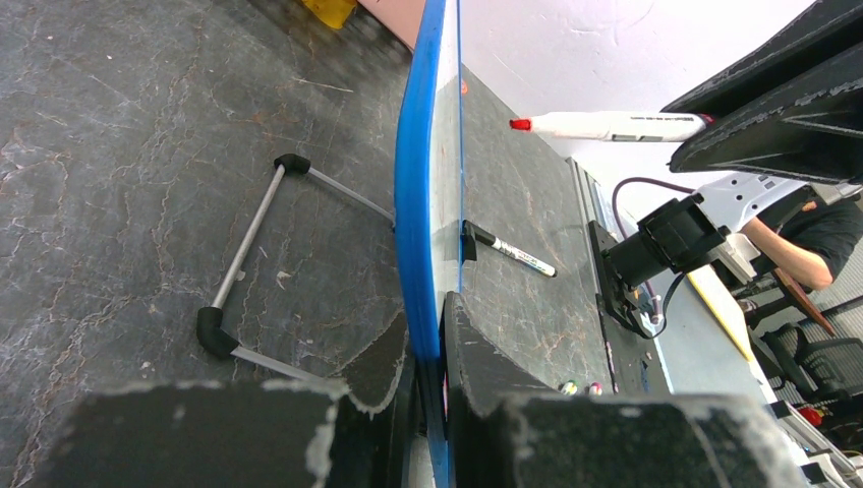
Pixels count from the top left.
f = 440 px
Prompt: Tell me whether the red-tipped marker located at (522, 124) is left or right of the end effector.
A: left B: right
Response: B

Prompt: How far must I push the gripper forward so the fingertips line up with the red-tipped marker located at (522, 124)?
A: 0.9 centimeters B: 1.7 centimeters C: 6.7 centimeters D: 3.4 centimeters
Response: D

